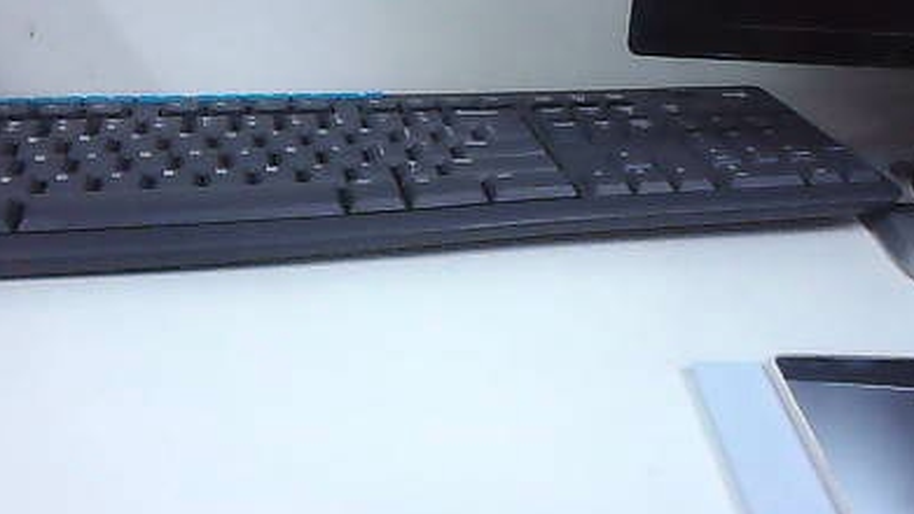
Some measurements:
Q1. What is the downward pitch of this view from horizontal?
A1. ~28 deg

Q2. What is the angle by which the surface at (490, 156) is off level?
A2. ~2 deg

